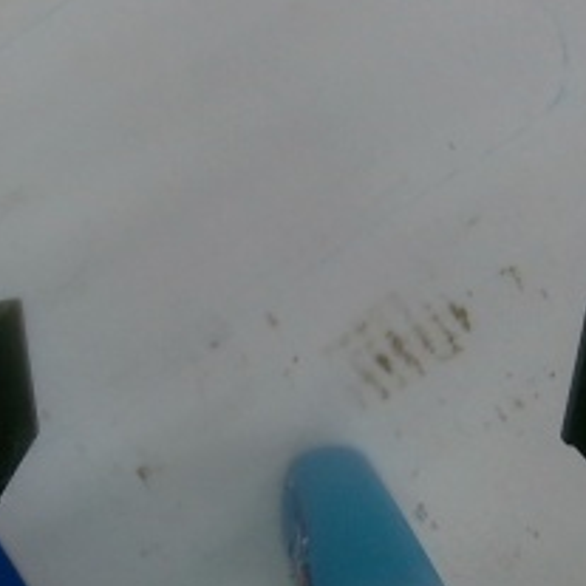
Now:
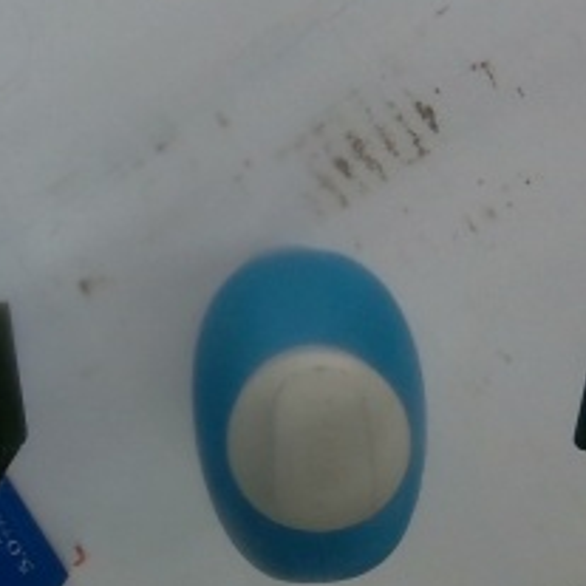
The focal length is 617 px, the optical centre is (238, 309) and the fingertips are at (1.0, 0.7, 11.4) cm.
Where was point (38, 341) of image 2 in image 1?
[97, 524]
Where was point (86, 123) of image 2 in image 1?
[143, 321]
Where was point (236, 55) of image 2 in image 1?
[284, 261]
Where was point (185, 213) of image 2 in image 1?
[237, 405]
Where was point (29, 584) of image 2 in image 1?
out of view
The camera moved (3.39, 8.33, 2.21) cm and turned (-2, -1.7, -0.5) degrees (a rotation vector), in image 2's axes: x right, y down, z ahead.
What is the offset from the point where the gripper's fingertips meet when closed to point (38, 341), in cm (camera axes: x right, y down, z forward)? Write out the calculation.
Same point in image 1: (97, 524)
Lens distortion: small
With the camera's turn undone = (97, 524) rotated by (2, 1.7, 0.5) degrees = (116, 498)
Disparity in y = 498 − 341 = 157 px
Pixels from centre = 498 − 309 = 189 px
Depth = (focal length × move down − pixels from centre × move ahead) / disparity = (617 × 8.33 − 189 × 2.21) / 157 = (5139.61 − 417.69) / 157 = 4721.92 / 157 = 30.1 cm
Right of the camera = (x − centre x) × depth / focal length = (38 − 238) × 30.1 / 617 = -9.8 cm
Down from the camera = (y − centre y) × depth / focal length = (341 − 309) × 30.1 / 617 = 1.6 cm
Offset = (right, down, depth) − fingertips = (-9.8, 1.6, 30.1) − (1.0, 0.7, 11.4) = (-10.8, 0.9, 18.7) cm
Between the fingers? no
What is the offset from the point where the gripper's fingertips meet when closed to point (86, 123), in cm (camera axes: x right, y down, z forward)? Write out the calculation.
Same point in image 1: (143, 321)
Lens distortion: small
With the camera's turn undone = (143, 321) rotated by (2, 1.7, 0.5) degrees = (162, 299)
Disparity in y = 299 − 123 = 176 px
Pixels from centre = 299 − 309 = -10 px
Depth = (focal length × move down − pixels from centre × move ahead) / disparity = (617 × 8.33 − (-10) × 2.21) / 176 = (5139.61 − (-22.1)) / 176 = 5161.71 / 176 = 29.3 cm
Right of the camera = (x − centre x) × depth / focal length = (86 − 238) × 29.3 / 617 = -7.2 cm
Down from the camera = (y − centre y) × depth / focal length = (123 − 309) × 29.3 / 617 = -8.8 cm
Offset = (right, down, depth) − fingertips = (-7.2, -8.8, 29.3) − (1.0, 0.7, 11.4) = (-8.2, -9.5, 17.9) cm
Between the fingers? no
